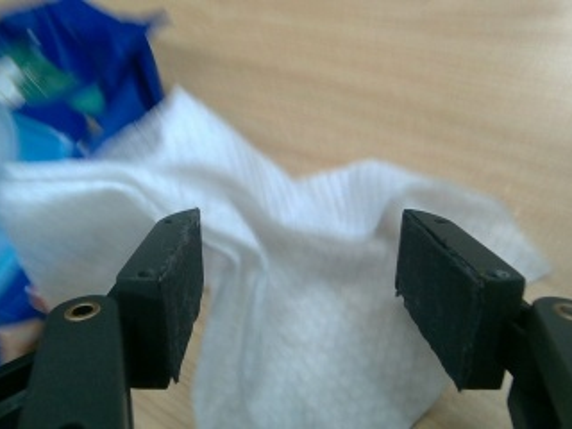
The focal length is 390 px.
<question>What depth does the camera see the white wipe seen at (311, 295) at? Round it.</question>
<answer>Roughly 4 inches</answer>
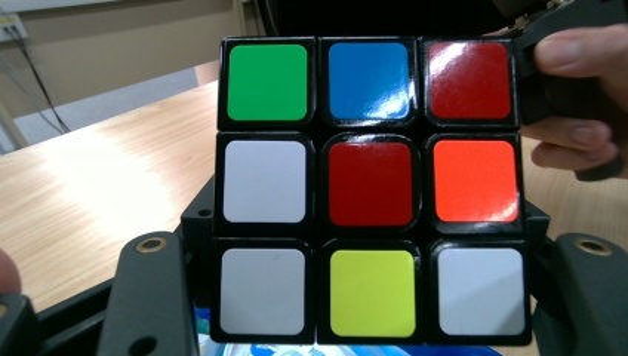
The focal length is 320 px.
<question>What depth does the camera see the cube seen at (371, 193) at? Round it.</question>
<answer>Roughly 3 inches</answer>
